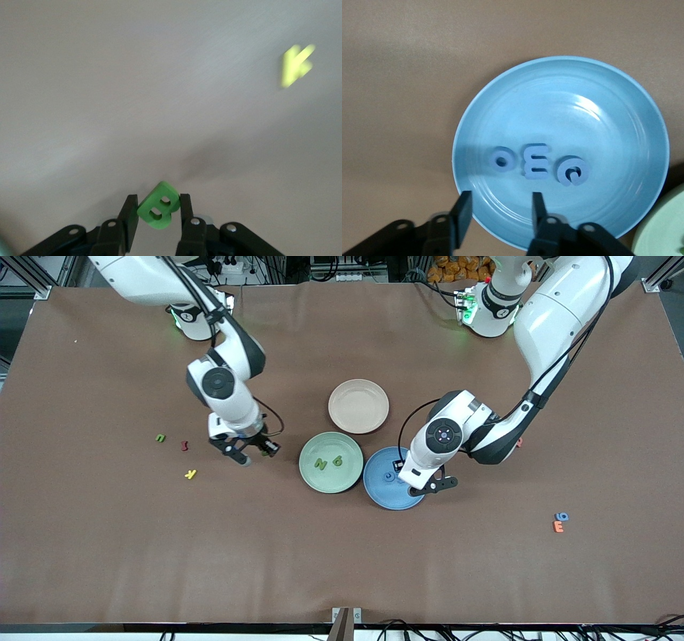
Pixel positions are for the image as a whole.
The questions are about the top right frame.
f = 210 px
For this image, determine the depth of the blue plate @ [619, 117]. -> Close to 0.192 meters.
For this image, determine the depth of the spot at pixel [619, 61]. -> Close to 0.190 meters.
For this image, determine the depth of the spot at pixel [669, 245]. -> Close to 0.228 meters.
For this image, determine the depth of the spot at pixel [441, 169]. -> Close to 0.226 meters.
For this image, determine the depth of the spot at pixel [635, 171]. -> Close to 0.200 meters.
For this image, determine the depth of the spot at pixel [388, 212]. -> Close to 0.243 meters.
